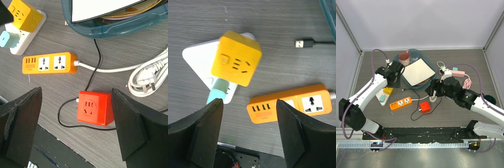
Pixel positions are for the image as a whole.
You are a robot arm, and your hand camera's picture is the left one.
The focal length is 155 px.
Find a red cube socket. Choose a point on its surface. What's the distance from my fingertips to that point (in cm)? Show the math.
Where the fingertips would meet: pixel (75, 91), depth ≈ 14.9 cm
Red cube socket: pixel (95, 108), depth ≈ 28.8 cm
Ahead = object depth − fingertip depth = 28.8 − 14.9 = 13.9 cm
Right of the fingertips ≈ 3.5 cm
Down from the fingertips ≈ 4.7 cm
Straight-line distance = √(ahead² + right² + down²) = √(13.9² + 3.5² + 4.7²) = 15.1 cm
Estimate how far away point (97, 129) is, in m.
0.324
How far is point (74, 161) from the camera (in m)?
0.362
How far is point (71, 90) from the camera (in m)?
0.384
